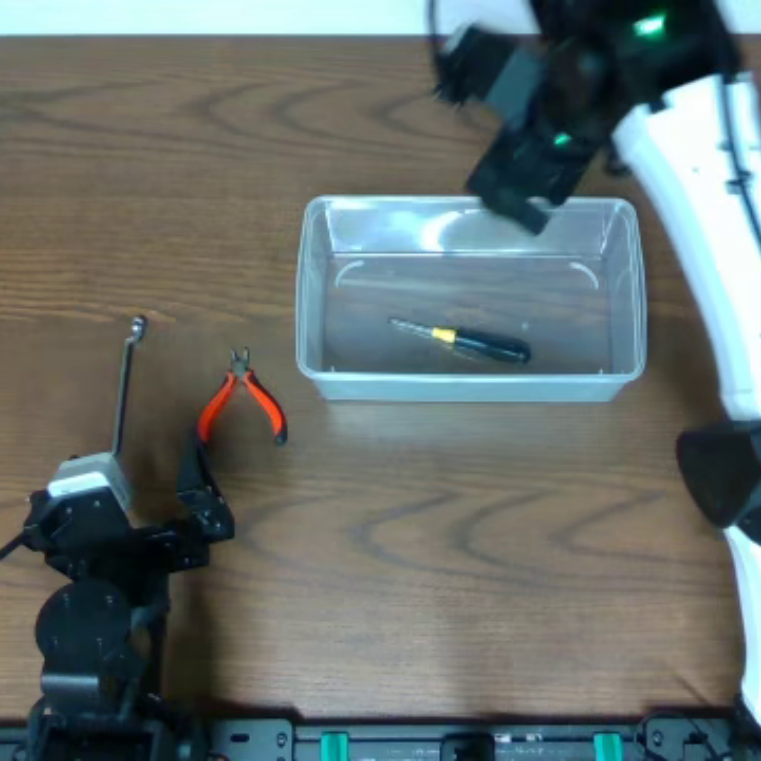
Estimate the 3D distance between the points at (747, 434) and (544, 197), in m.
0.262
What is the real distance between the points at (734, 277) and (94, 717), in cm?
47.1
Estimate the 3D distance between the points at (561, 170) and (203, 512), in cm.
35.8
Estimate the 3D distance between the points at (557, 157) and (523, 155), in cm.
2.4
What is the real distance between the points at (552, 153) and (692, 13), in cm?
17.4
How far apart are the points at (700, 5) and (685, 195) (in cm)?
10.1
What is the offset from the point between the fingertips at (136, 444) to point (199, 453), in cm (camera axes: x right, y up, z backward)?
5.3, -0.6, 1.2
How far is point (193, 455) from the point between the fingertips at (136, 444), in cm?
6.7
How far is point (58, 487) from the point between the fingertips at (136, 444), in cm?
6.7
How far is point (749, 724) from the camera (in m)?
0.705
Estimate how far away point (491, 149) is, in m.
0.685
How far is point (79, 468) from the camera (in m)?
0.766
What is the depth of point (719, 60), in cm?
51.1
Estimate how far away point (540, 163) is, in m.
0.685
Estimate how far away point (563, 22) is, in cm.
58.9
